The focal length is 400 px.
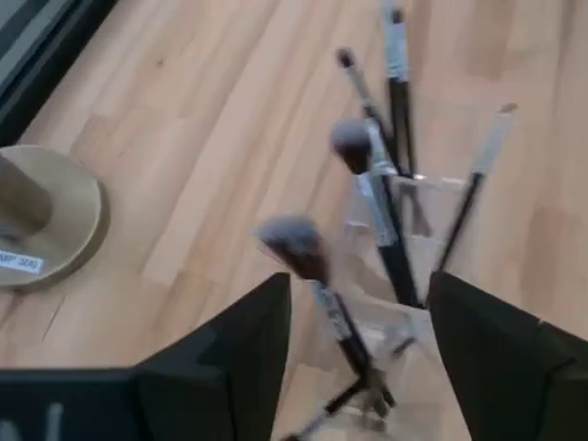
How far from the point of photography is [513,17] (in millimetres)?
349

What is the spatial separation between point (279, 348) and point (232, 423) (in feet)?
0.099

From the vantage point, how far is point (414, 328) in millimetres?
254

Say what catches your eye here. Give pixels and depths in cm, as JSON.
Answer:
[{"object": "fluffy-tipped brush", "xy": [299, 251], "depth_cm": 14.7}]

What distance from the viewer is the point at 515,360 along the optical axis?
2.50 inches

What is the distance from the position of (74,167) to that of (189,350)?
25.5 cm

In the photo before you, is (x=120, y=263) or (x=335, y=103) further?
(x=335, y=103)

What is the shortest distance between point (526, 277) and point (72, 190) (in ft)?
1.027

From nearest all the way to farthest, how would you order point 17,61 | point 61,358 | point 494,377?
1. point 494,377
2. point 61,358
3. point 17,61

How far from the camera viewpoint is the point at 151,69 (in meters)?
0.332

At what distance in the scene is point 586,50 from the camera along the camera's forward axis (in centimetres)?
33.5

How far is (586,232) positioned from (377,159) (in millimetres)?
196

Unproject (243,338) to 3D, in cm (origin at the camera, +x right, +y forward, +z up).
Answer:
(-0.9, 6.9, -2.0)

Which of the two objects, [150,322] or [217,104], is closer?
[150,322]

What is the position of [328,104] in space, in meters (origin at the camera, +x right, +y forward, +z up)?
(0.028, 0.318, 0.093)

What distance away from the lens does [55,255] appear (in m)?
0.259

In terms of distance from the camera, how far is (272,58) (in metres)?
0.335

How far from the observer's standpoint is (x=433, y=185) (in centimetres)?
29.1
